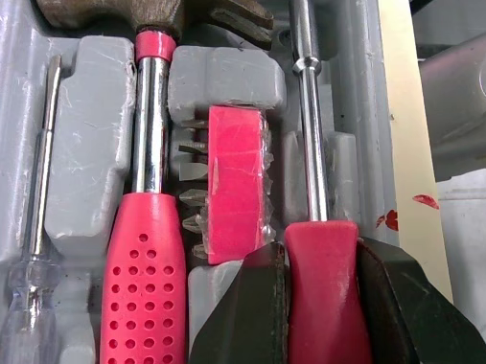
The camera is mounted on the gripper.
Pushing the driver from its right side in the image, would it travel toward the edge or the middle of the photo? the middle
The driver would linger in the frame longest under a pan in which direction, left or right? right
